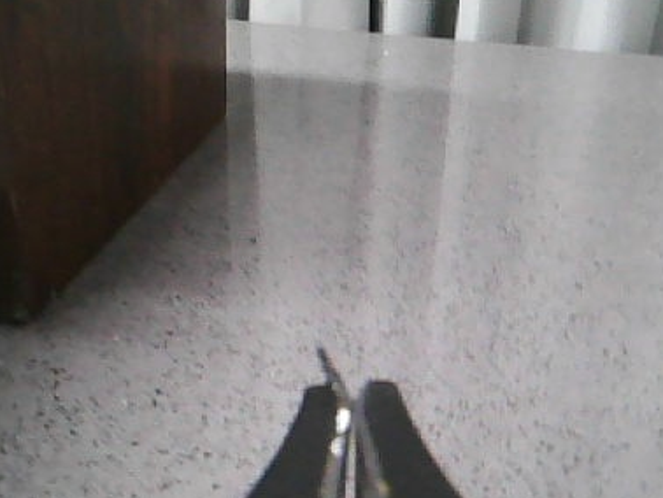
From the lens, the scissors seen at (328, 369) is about 310 mm away.
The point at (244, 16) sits 793 mm from the camera.
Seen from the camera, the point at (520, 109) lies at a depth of 578 mm.
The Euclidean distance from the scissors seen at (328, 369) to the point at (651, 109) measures 379 mm.
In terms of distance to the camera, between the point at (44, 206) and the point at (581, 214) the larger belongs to the point at (581, 214).
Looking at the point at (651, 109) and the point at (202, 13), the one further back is the point at (651, 109).
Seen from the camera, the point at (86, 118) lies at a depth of 349 mm.
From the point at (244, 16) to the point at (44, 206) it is 509 mm.
